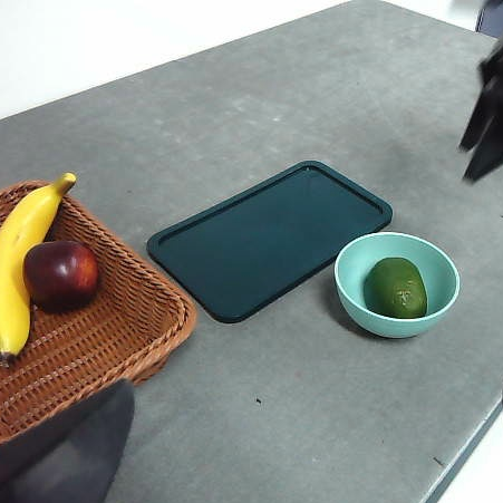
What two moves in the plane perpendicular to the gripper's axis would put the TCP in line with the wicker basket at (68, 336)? 24 cm left, 16 cm down
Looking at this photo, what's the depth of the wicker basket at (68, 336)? about 48 cm
